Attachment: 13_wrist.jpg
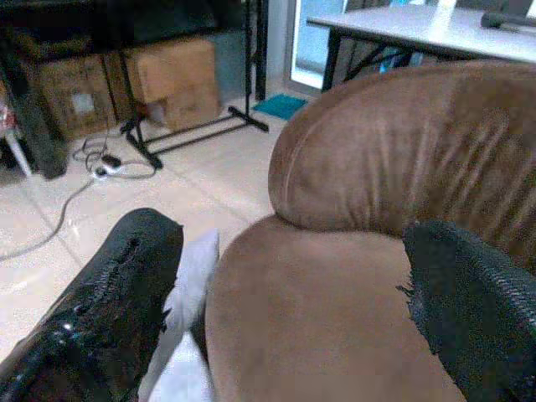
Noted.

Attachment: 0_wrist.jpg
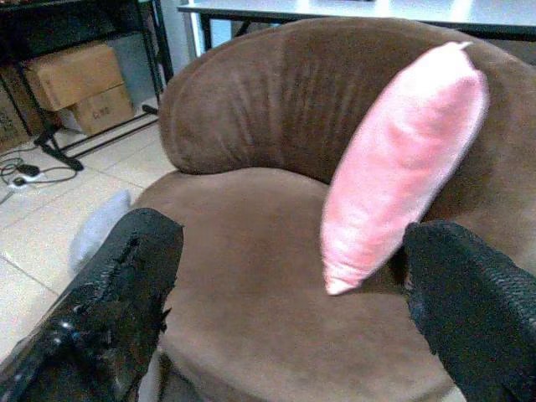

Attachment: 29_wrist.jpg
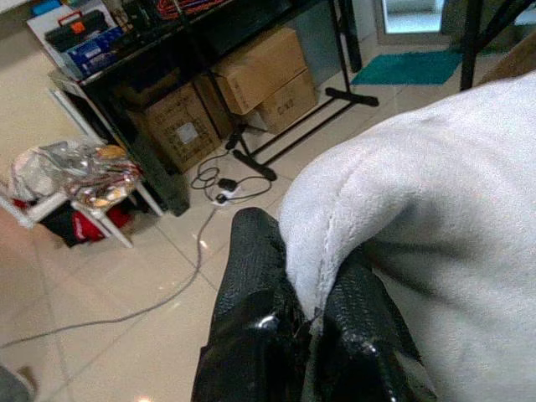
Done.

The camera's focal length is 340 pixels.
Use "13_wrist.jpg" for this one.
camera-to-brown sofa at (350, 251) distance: 27 in
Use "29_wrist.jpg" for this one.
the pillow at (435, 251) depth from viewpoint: 3 in
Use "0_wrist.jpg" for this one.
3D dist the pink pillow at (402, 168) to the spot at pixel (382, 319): 10 in
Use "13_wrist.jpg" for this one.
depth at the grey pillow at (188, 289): 25 in
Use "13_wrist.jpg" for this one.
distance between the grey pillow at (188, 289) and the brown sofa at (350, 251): 13 in
